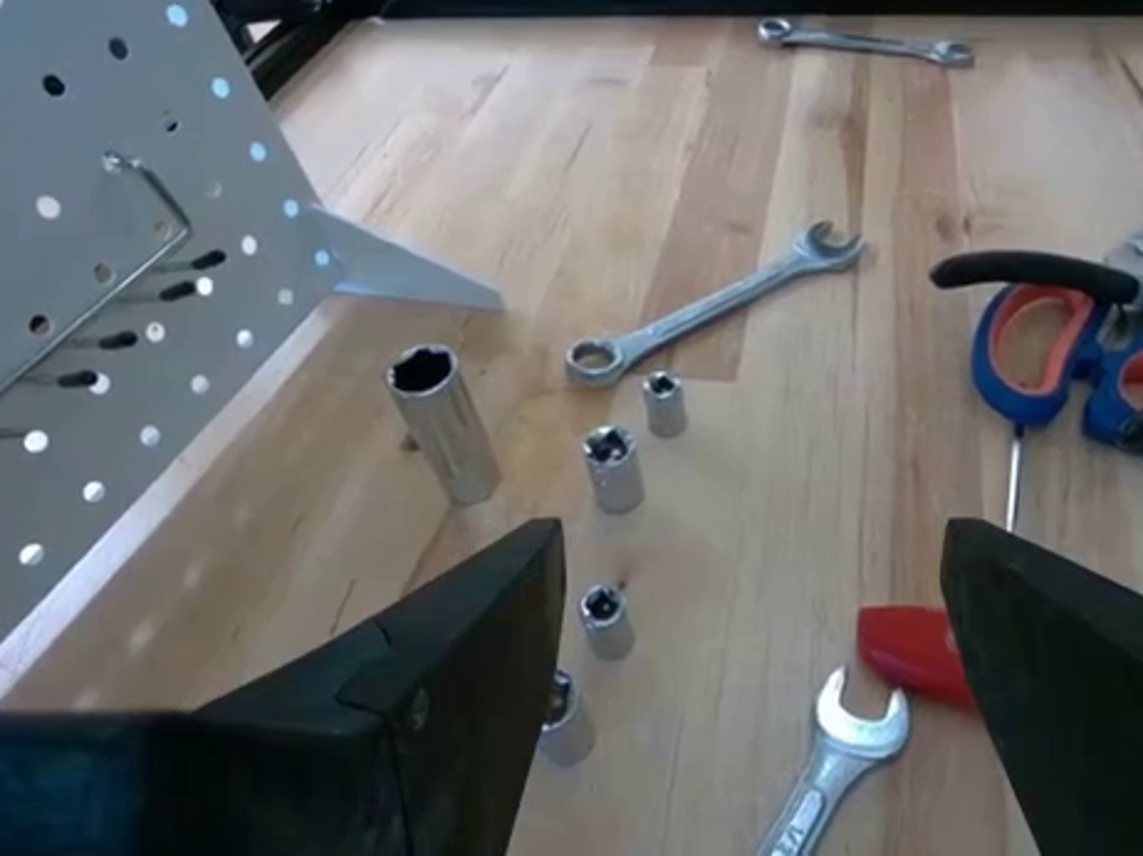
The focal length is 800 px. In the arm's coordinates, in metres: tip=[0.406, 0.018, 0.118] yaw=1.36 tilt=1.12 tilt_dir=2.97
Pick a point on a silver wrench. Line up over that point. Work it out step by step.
Silver wrench: at (713, 300)
Where the gripper would land: (776, 840)
Gap right in the image ≈ -0.012 m
Gap up in the image ≈ 0.198 m
Image right, in the arm's axes = (cos(yaw), sin(yaw)) = (cos(1.36), sin(1.36)) = (0.209, 0.978)
Image up, in the arm's axes = (-sin(yaw), cos(yaw)) = (-0.978, 0.209)
Move = gap right × image right + gap up × image up = -0.012 × (0.209, 0.978) + 0.198 × (-0.978, 0.209) = (-0.196, 0.030) m
New position = tip + move = (0.406, 0.018) + (-0.196, 0.030) = (0.210, 0.048) m
Length of the move = √((-0.196)² + 0.030²) = 0.198 m
Lined up to begin with (within 0.02 m)? 0.198 ≥ 0.02, so no
